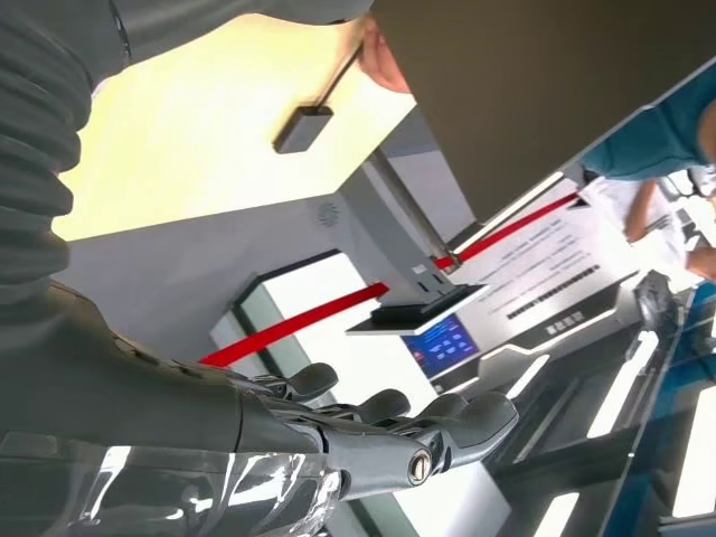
The spot at (538, 314) is it farther from camera than the spot at (593, 120)? (Y/N)
Y
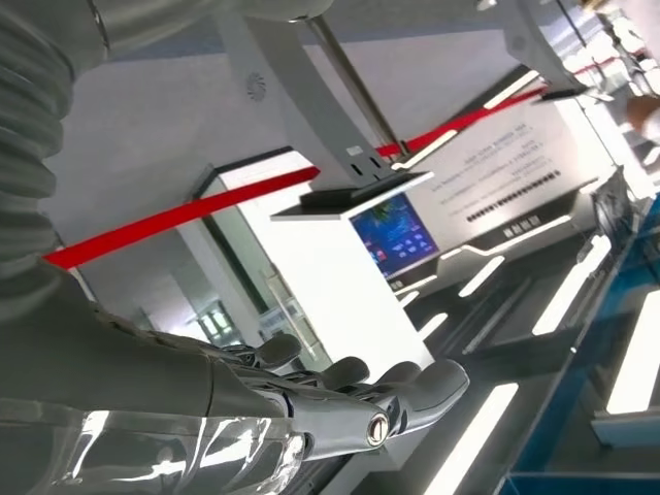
The spot at (567, 393) is it farther from camera than the spot at (538, 131)? (Y/N)
N
